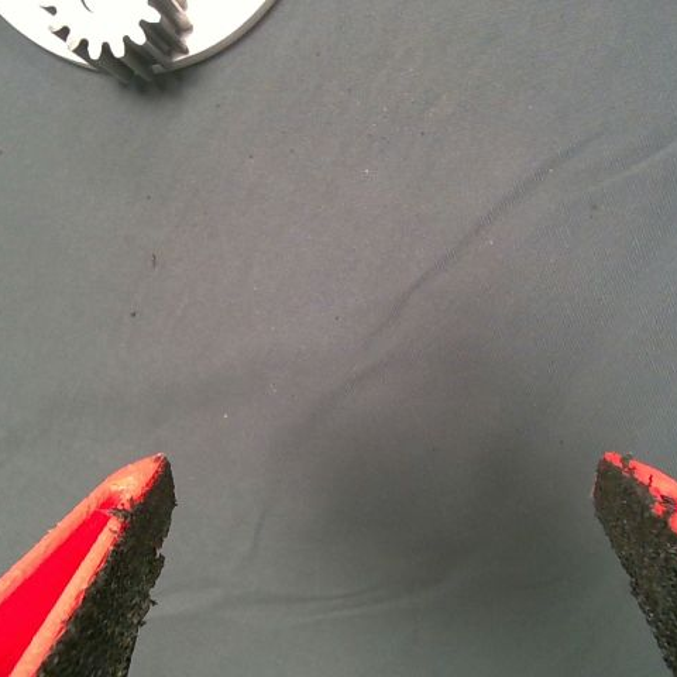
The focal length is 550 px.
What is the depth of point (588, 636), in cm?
22.1
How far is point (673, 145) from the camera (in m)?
0.198
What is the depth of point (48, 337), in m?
0.220
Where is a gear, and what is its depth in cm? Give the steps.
Pixel: (130, 38)
Opposite edges: (64, 40), (184, 40)
Apparent size = 184 - 64 = 120 px
Physical size ~ 4.0 cm
Distance from the camera = focal length * physical size / apparent size = 550 * 4.0 / 120 = 18.3 cm
